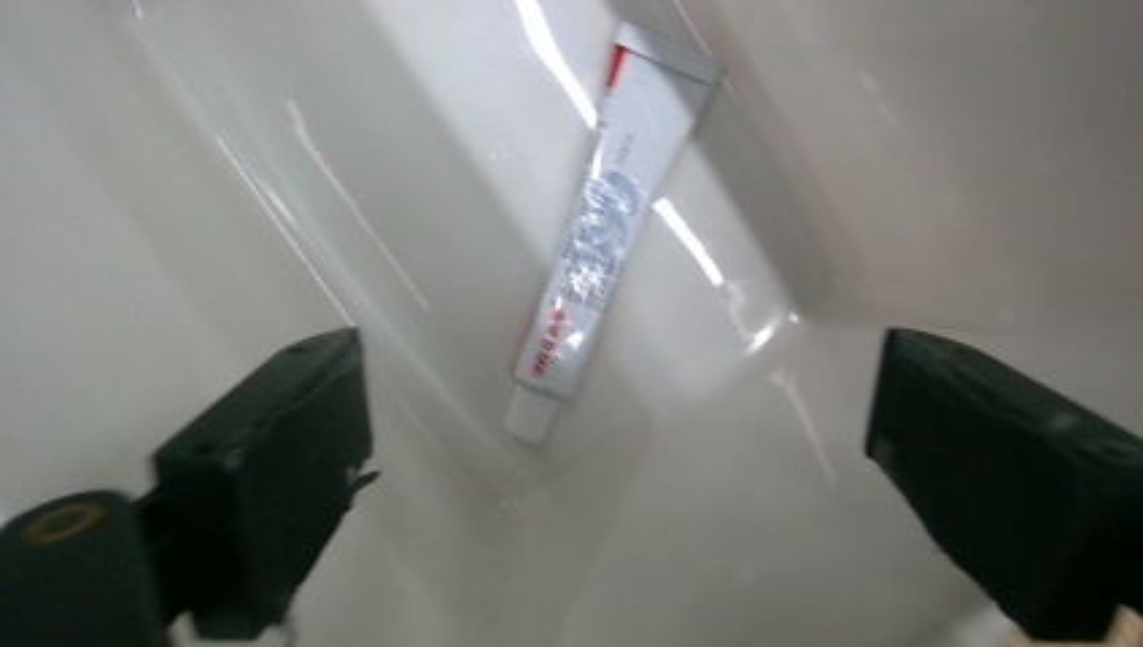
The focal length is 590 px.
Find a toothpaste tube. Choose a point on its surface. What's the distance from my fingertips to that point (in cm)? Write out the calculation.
Where the fingertips would meet: pixel (616, 357), depth ≈ 11.2 cm
Toothpaste tube: pixel (594, 243), depth ≈ 19.9 cm
Ahead = object depth − fingertip depth = 19.9 − 11.2 = 8.7 cm
Right of the fingertips ≈ -0.1 cm
Down from the fingertips ≈ -3.3 cm
Straight-line distance = √(ahead² + right² + down²) = √(8.7² + (-0.1)² + (-3.3)²) = 9.3 cm
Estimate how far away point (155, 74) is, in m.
0.185
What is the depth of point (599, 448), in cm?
20.8
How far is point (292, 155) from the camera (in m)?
0.192
